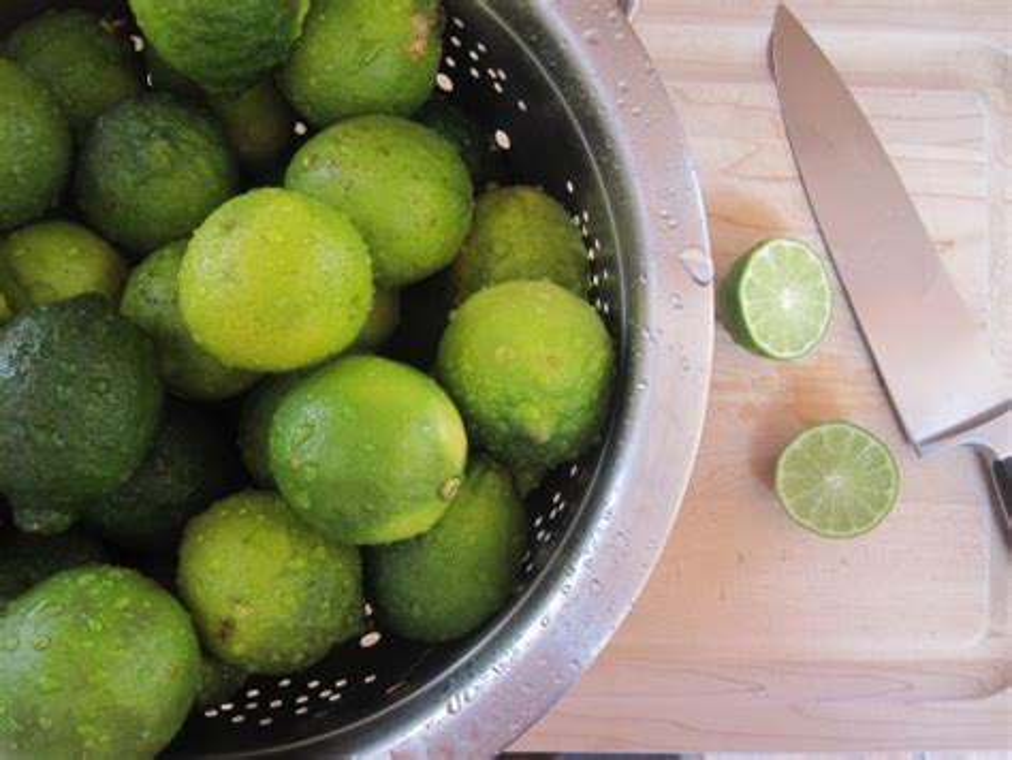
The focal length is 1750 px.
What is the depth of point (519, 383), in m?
0.534
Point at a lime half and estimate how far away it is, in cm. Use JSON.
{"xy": [837, 481], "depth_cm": 65.6}
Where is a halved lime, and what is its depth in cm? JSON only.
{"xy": [778, 299], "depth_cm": 66.6}
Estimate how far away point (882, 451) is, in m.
0.677
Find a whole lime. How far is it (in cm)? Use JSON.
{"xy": [530, 372], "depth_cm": 53.3}
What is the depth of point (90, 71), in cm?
59.0
